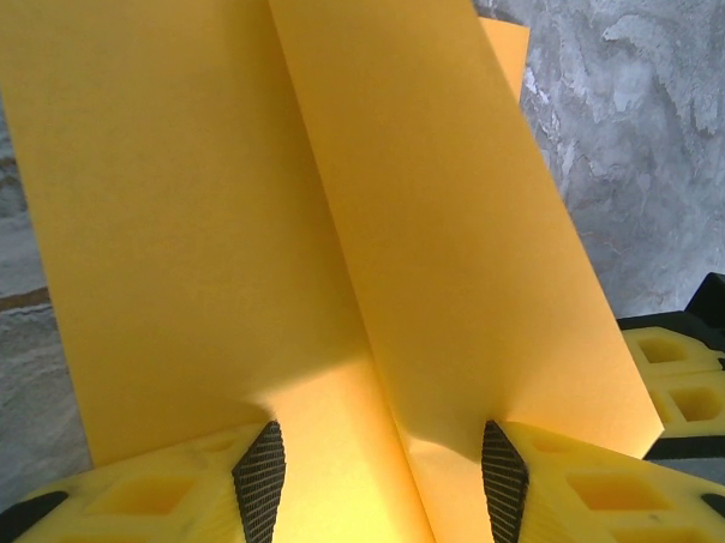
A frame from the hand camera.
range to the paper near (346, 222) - 0.081m.
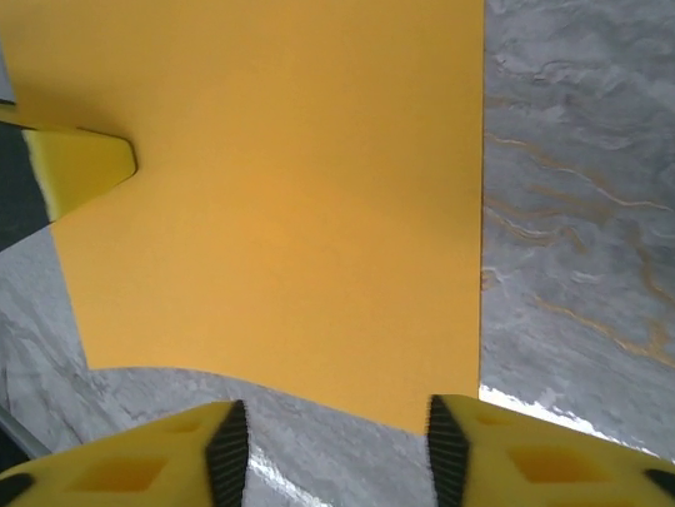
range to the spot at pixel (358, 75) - 0.165m.
